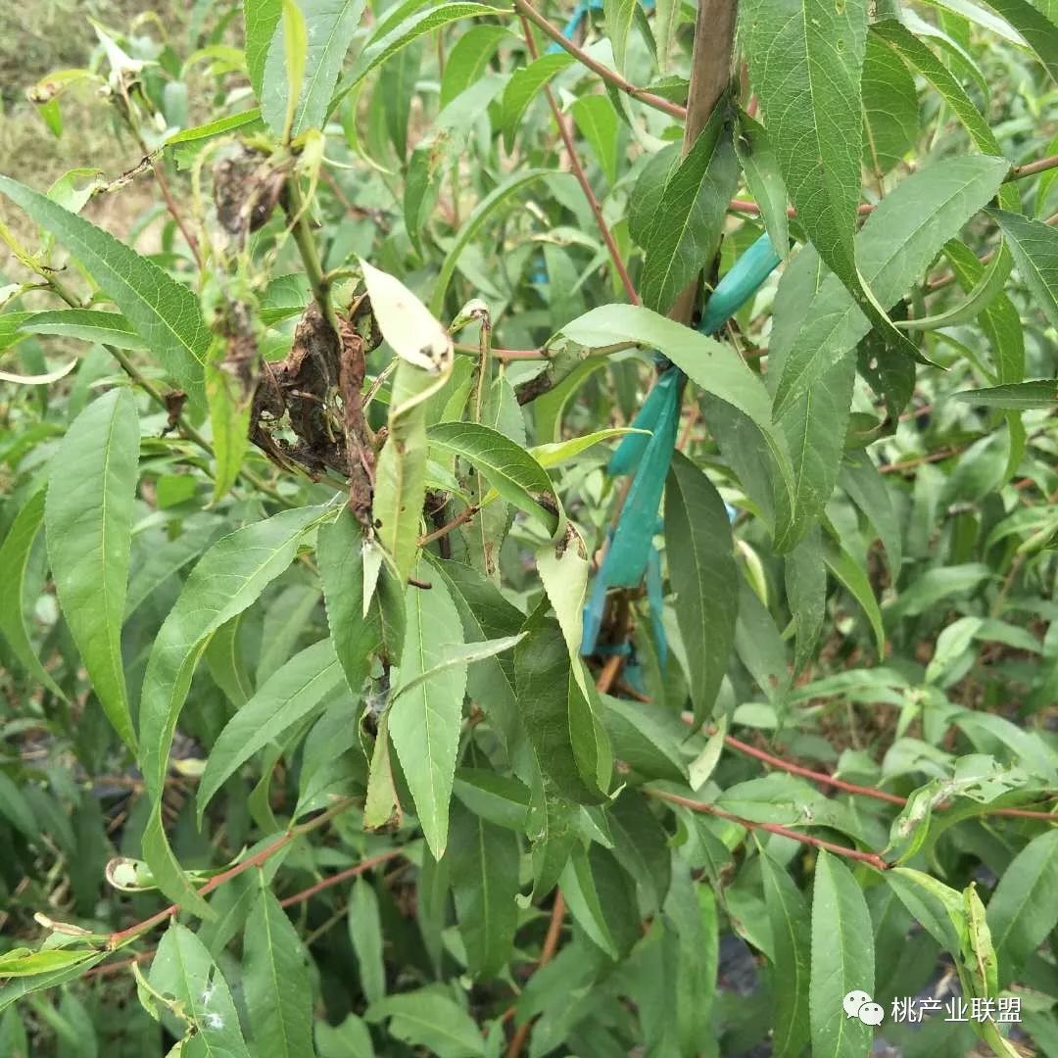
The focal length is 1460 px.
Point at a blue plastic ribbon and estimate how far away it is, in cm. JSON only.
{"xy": [659, 455], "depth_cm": 57.4}
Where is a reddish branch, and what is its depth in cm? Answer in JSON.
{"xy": [582, 177], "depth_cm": 67.6}
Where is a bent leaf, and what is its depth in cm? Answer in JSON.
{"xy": [95, 542], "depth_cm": 50.8}
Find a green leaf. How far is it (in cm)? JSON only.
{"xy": [184, 649], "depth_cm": 46.1}
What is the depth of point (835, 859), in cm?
60.5
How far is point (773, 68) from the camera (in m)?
0.43
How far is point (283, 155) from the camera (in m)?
0.38
